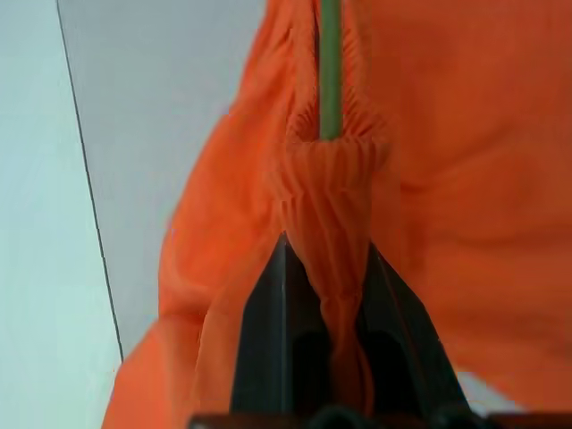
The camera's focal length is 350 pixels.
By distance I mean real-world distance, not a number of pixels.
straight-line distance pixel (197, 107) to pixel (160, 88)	43 millimetres.
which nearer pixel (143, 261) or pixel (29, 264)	Pixel (143, 261).
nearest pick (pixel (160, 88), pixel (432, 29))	Pixel (432, 29).
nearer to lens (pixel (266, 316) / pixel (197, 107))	Pixel (266, 316).
